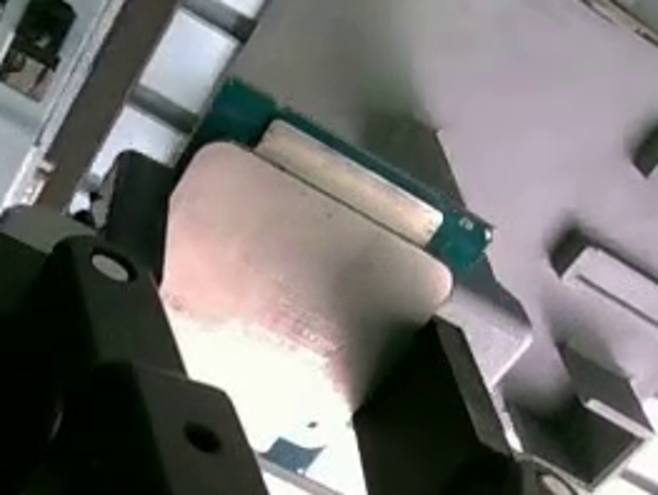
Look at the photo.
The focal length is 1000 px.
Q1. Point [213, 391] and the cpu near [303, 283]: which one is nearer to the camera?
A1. point [213, 391]

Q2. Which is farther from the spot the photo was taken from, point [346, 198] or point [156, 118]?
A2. point [156, 118]

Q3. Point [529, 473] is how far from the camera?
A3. 126 mm

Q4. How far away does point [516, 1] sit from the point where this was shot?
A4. 354 mm

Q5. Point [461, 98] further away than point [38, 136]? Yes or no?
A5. yes

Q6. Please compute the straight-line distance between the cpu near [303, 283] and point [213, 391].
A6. 54 mm

